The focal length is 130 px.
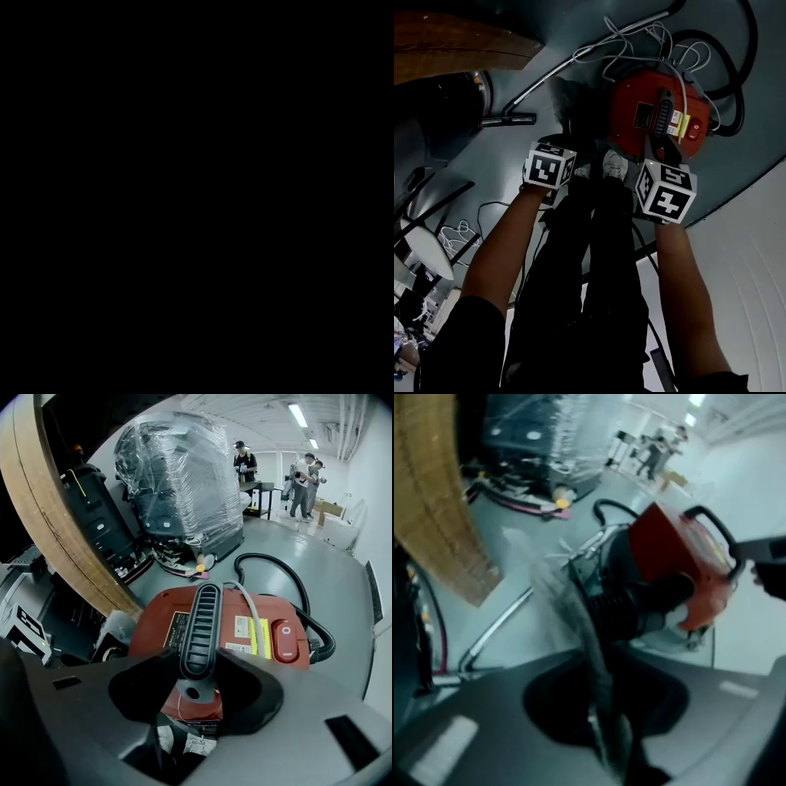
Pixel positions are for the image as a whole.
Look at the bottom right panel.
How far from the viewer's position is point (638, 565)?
159 millimetres

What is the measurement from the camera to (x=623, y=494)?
3.402 ft

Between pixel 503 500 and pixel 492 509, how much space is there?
85 mm

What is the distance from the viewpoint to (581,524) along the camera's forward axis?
0.696 meters

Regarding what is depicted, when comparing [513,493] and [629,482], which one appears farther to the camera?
[629,482]

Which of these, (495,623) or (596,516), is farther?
(596,516)

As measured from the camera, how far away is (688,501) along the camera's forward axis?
1.704 meters

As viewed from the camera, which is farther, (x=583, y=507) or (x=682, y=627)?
(x=583, y=507)

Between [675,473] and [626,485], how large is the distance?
2.465 meters

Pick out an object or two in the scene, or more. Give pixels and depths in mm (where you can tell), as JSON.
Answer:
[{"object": "bag", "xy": [580, 611]}, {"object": "vac", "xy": [682, 564], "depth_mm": 109}]

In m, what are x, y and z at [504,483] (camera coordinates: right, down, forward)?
(-0.477, -0.568, 0.511)

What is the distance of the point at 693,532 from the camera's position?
14.3cm

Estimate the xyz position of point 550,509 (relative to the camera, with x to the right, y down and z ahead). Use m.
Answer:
(-0.200, -0.393, 0.559)

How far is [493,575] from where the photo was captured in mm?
396

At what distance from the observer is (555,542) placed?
0.596m

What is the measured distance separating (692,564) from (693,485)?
3.505 meters

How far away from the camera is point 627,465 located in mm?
2633

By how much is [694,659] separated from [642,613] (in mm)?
733
